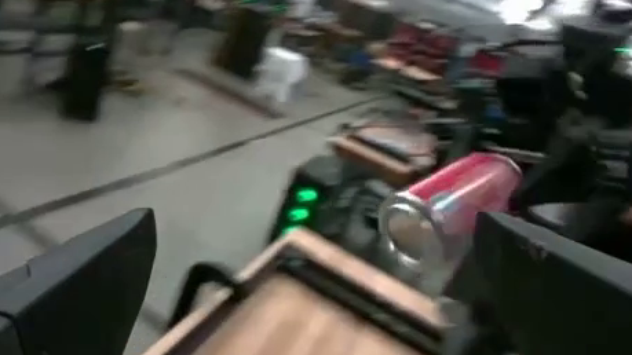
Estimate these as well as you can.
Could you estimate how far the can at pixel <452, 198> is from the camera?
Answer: I'd estimate 0.31 m.
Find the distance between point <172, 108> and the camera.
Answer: It's about 4.04 m away.
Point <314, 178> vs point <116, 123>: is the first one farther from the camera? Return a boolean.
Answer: false
